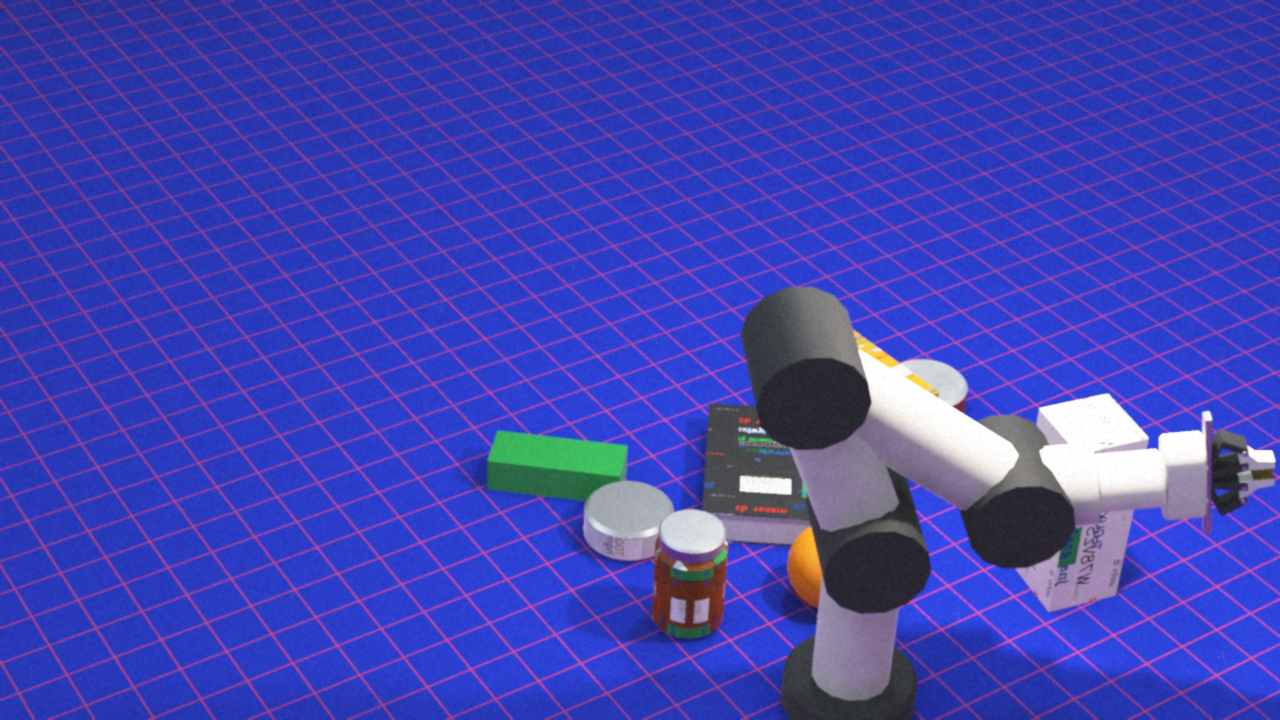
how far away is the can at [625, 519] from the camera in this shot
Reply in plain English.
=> 2.05 m from the camera.
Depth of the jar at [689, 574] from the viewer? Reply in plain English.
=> The camera is 1.92 m from the jar at [689, 574].
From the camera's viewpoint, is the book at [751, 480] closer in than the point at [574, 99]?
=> yes
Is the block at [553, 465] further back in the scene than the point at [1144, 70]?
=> no
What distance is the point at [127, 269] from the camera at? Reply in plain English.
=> It's 2.43 m away.
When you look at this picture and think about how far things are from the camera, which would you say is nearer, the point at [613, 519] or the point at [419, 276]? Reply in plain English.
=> That would be the point at [613, 519].
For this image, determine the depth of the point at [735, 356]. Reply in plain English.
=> Maybe 2.33 m.
